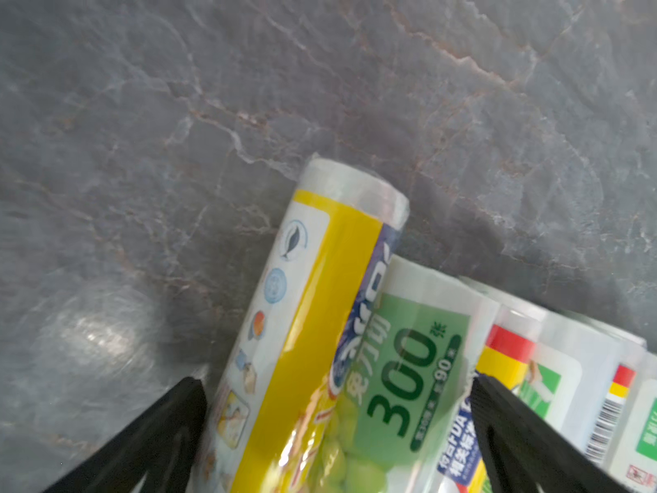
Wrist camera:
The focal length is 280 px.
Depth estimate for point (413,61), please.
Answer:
12.1 centimeters
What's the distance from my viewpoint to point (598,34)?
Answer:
15.7 centimeters
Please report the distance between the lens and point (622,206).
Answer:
18.8 centimeters
